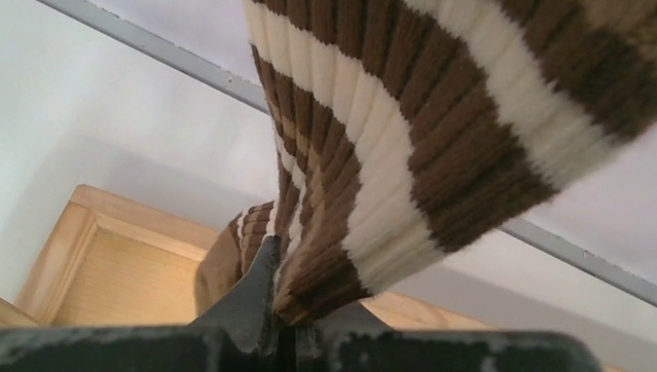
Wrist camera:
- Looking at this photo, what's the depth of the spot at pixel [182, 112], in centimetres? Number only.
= 38.8
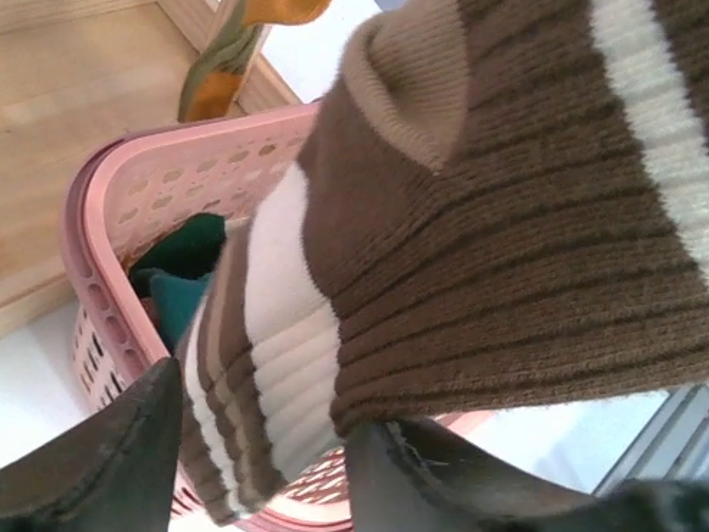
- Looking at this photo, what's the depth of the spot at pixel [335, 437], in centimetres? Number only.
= 12.1
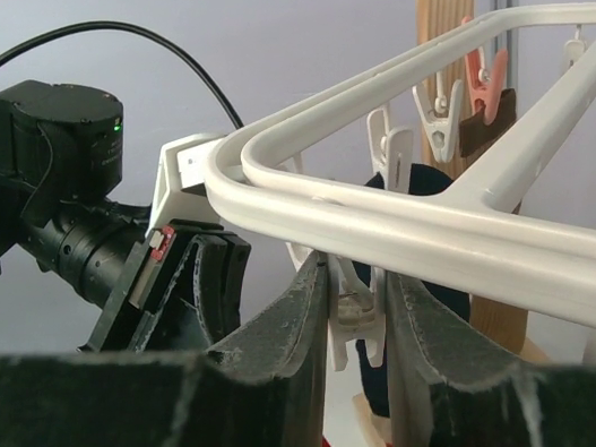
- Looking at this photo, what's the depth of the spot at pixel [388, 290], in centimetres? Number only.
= 11.3
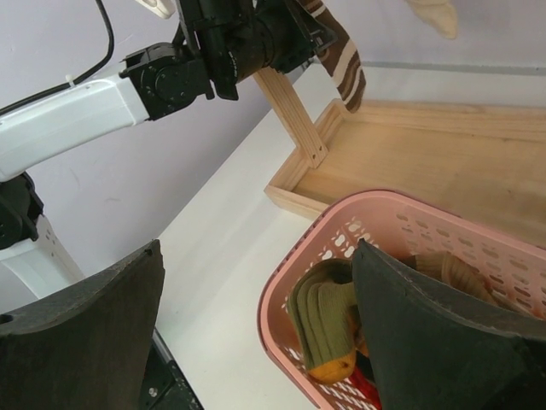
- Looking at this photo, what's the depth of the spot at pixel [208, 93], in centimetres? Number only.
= 39.5
